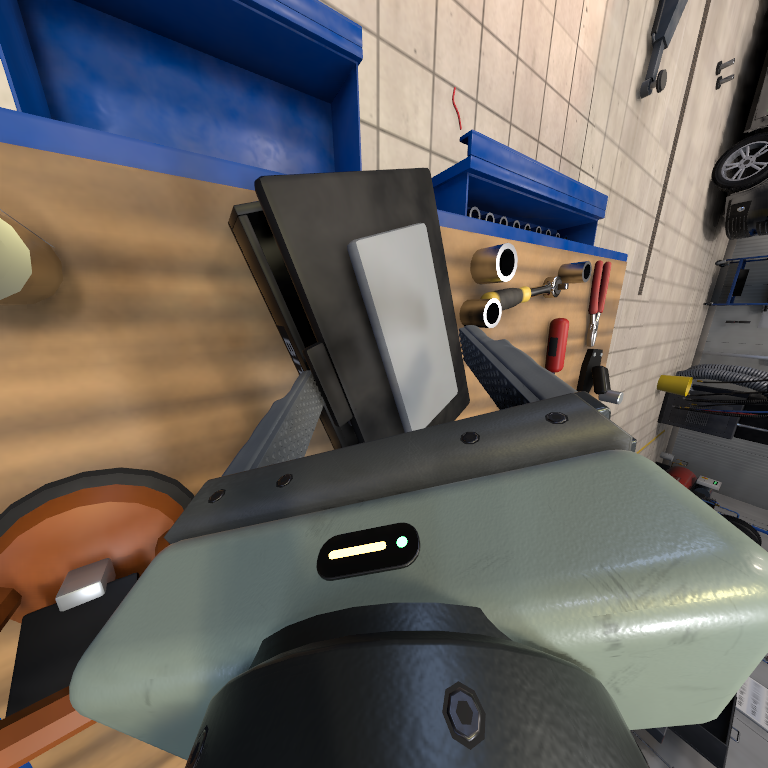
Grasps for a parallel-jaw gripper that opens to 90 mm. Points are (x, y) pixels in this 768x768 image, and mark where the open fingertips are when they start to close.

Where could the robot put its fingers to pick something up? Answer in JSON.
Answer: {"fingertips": [[486, 238], [487, 291]]}

